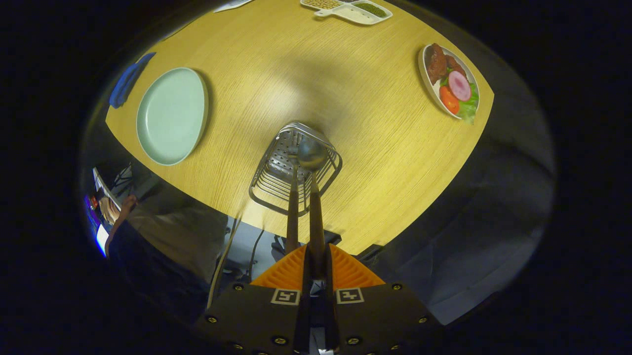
Between the point at (411, 165) and the wooden handle at (316, 217), the distance is 9.1 inches.
Between the wooden handle at (316, 217) and the pale wooden table at (345, 89), the object deeper in the scene is the pale wooden table.
The nearer to the camera, of the point at (364, 171) and the point at (221, 240), is the point at (364, 171).
The distance from the camera to the point at (444, 230) exceeds that to the point at (282, 285) by 16.6 inches.
The straight-line distance between the pale wooden table at (345, 89) and the point at (217, 142) is 8.9 inches.
The 3D distance between the point at (282, 285) and the point at (221, 240) comes to 20.9 inches.
